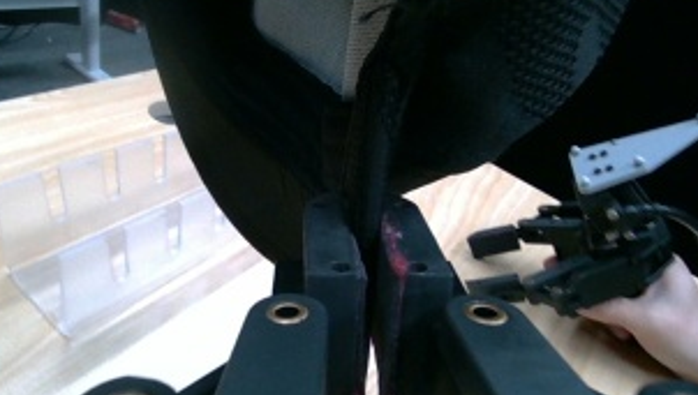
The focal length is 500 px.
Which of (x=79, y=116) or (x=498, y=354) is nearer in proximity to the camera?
(x=498, y=354)

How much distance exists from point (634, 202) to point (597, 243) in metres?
0.038

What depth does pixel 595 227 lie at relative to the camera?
361mm

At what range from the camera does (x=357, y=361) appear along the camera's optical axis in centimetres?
8.3

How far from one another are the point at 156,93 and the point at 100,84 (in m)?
0.055

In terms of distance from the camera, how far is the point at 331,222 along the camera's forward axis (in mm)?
97

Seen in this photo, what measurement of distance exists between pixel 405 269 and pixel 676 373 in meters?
0.384

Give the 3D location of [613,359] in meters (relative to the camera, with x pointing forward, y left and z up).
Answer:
(0.388, -0.197, -0.121)

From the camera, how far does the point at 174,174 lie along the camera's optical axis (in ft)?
1.254

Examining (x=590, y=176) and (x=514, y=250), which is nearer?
(x=590, y=176)

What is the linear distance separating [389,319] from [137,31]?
2395 millimetres

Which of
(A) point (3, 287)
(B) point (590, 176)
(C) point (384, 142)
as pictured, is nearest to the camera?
(C) point (384, 142)

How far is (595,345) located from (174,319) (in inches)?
12.24

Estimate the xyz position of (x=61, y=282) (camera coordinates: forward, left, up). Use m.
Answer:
(0.245, 0.148, -0.044)

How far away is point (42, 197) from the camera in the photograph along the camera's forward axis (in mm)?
283

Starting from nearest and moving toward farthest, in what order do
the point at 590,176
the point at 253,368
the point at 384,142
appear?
the point at 253,368 → the point at 384,142 → the point at 590,176

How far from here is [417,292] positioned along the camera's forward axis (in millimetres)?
80

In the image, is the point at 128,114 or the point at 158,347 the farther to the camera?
the point at 128,114

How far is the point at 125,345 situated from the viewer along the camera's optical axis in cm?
28.0

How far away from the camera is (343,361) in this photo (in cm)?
8.2

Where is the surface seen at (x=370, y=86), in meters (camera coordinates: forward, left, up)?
(0.088, -0.004, 0.019)

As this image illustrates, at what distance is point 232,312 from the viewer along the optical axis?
32.1 cm
